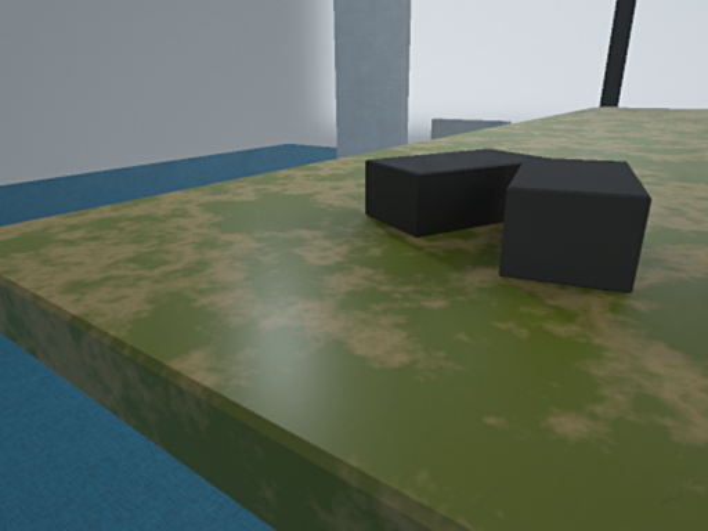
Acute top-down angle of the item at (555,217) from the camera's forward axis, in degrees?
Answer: 23°
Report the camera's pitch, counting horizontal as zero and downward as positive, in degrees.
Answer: 21°
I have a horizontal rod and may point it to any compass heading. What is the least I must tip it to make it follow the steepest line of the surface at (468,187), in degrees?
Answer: 90°
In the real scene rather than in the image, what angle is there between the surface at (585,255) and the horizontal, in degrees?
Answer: 90°
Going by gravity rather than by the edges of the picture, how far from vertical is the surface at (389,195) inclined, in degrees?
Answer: 0°
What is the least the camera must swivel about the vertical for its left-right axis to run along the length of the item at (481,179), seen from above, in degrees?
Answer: 28°
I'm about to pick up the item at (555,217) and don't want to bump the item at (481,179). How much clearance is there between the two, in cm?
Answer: 0.5 centimeters
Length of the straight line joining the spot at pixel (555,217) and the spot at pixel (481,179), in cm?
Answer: 6.8 centimeters
